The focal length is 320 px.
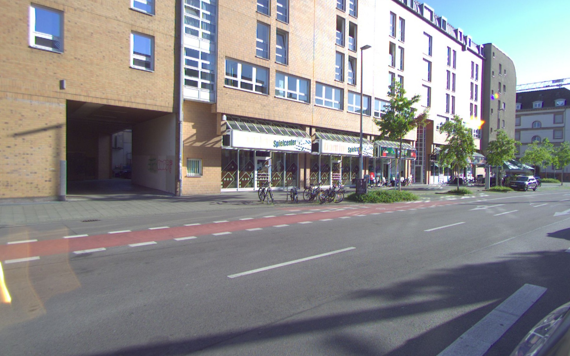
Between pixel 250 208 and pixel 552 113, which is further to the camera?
pixel 552 113

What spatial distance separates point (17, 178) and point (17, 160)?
68cm

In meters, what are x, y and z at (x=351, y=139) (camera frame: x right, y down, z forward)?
(5.83, -3.25, 28.33)

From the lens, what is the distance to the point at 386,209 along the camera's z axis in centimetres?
1418

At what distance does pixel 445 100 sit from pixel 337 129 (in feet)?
62.4

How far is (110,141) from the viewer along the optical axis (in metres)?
34.5

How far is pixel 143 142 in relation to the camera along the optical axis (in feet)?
70.5

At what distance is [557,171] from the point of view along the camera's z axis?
58516mm

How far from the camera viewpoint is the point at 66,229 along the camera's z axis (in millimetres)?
8460

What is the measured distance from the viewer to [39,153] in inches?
526

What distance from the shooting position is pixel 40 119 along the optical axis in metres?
13.3

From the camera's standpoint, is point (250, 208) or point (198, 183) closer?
point (250, 208)

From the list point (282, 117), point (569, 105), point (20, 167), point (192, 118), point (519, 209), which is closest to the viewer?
point (20, 167)

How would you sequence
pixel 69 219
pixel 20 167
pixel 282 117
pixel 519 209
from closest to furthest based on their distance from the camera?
pixel 69 219 → pixel 20 167 → pixel 519 209 → pixel 282 117

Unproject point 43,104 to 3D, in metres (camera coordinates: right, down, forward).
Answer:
(-10.17, -3.00, 13.39)

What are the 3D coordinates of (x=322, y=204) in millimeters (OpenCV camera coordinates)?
(1899, 1265, 16155)

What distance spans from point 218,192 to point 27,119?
9.73 meters

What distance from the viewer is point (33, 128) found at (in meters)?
13.2

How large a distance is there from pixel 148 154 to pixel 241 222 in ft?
44.4

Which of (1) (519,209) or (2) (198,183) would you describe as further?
(2) (198,183)

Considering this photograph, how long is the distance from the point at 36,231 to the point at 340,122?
70.7 feet

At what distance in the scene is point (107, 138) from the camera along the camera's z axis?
98.6ft

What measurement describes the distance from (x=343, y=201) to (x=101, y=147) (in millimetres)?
23752
